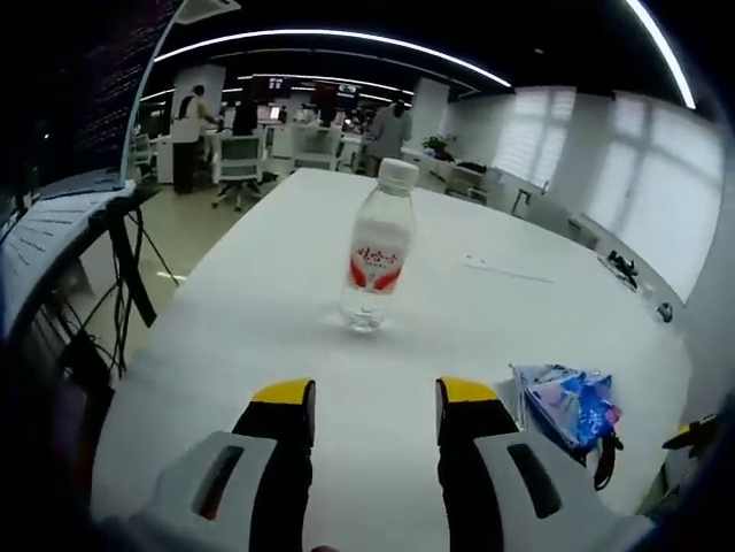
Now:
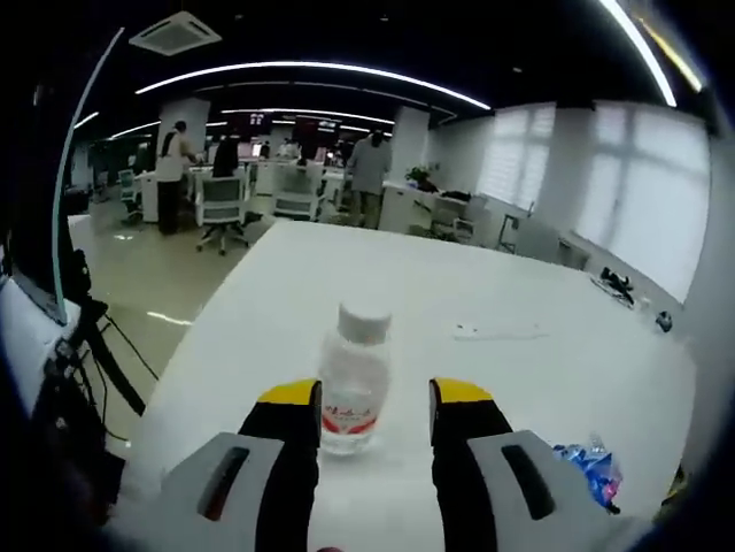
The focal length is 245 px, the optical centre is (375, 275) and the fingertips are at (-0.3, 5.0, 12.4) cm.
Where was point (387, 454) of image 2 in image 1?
[401, 338]
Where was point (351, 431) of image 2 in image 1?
[376, 286]
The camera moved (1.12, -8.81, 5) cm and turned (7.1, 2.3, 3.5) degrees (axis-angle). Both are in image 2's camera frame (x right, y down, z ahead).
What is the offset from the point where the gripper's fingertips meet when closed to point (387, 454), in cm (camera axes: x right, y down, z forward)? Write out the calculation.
Same point in image 1: (401, 338)
Lens distortion: too large to triangulate
Estimated depth ~ 21.4 cm
Right of the camera ~ 1.3 cm
Down from the camera ~ 19.5 cm
Offset = (right, down, depth) - fingertips = (1.3, 19.5, 21.4) - (-0.3, 5.0, 12.4) = (1.6, 14.5, 9.0) cm
If I closed now, would that point be between the fingertips? no
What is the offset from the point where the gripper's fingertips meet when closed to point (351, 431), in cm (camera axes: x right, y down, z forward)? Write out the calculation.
Same point in image 1: (376, 286)
Lens distortion: too large to triangulate
Estimated depth ~ 16.9 cm
Right of the camera ~ -1.9 cm
Down from the camera ~ 12.7 cm
Offset = (right, down, depth) - fingertips = (-1.9, 12.7, 16.9) - (-0.3, 5.0, 12.4) = (-1.6, 7.7, 4.5) cm
If I closed now, would that point be between the fingertips? no
